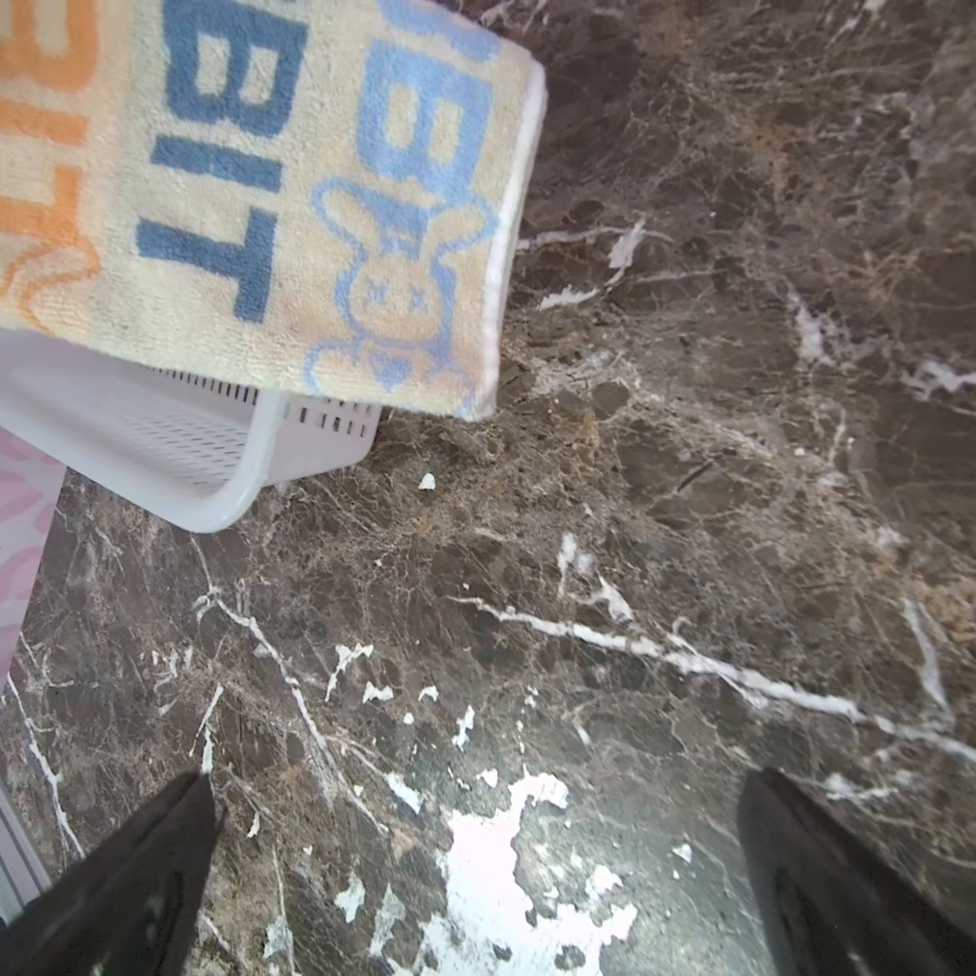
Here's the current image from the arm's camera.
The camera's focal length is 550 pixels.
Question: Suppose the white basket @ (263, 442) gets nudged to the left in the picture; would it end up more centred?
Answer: No

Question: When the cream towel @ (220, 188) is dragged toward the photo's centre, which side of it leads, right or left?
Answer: Right

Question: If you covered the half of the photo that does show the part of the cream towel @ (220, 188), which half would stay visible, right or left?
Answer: Right

